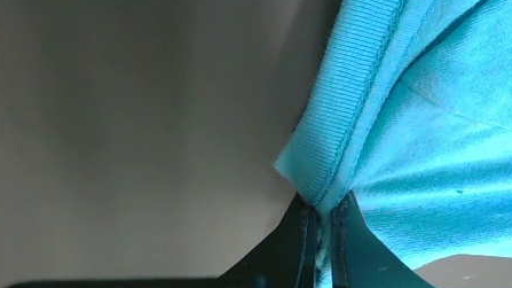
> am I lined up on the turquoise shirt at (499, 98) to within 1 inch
no
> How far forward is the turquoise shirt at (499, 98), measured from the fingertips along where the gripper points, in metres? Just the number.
0.006
